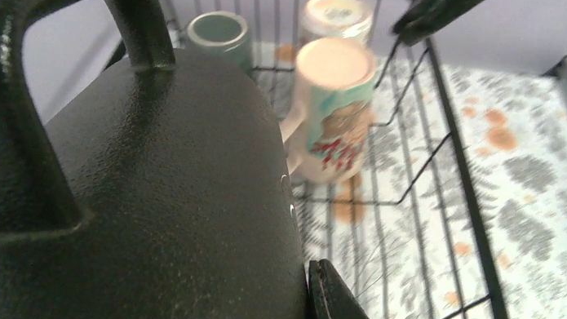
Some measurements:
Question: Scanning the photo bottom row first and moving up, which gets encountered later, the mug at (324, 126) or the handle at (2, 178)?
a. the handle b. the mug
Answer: b

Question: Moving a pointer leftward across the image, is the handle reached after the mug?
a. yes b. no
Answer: a

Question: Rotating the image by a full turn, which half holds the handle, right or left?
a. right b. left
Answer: b

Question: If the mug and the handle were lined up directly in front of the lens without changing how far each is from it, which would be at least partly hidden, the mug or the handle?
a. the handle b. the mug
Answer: b

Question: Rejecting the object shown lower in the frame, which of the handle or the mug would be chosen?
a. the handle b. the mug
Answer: b

